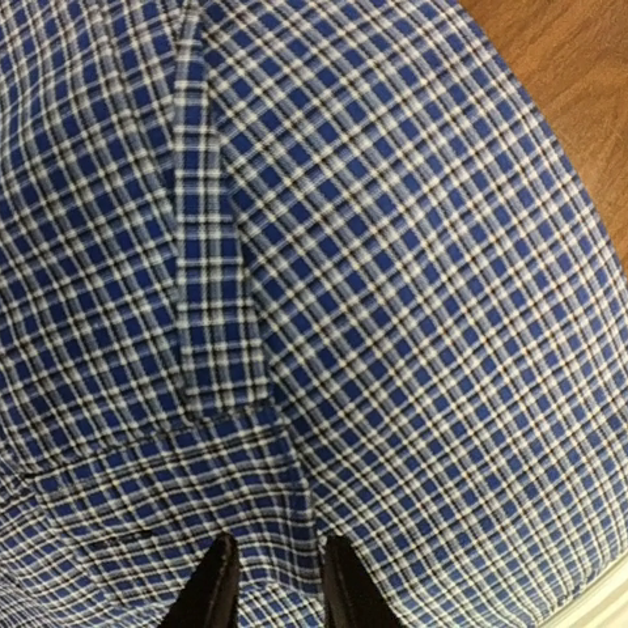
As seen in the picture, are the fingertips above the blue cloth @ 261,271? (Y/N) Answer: N
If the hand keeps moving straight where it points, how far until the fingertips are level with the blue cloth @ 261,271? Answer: 2.4 centimetres
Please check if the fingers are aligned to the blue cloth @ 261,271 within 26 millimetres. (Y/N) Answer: N
